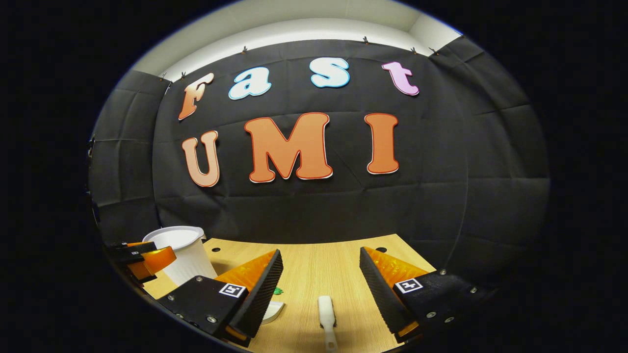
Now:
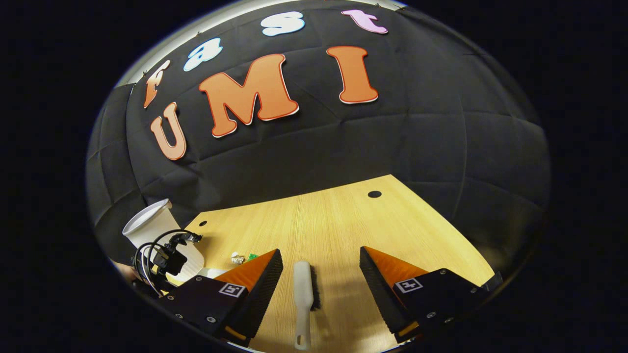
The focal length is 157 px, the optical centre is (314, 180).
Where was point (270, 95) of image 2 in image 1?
[310, 157]
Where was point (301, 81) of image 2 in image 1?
[338, 146]
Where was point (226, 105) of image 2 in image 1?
[269, 155]
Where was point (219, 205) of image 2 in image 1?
[235, 237]
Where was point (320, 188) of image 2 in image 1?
[334, 240]
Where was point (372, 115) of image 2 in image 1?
[390, 185]
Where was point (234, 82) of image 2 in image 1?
[280, 133]
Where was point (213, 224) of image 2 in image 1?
[228, 253]
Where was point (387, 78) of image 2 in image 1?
[409, 150]
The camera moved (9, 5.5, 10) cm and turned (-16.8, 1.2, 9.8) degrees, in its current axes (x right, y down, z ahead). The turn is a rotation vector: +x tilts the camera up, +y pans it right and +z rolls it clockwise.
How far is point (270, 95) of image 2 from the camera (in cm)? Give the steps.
In image 1: (310, 157)
Lens distortion: too large to triangulate
Depth ≈ 45.1 cm
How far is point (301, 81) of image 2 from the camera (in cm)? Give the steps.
In image 1: (338, 146)
Lens distortion: too large to triangulate
Depth ≈ 43.9 cm
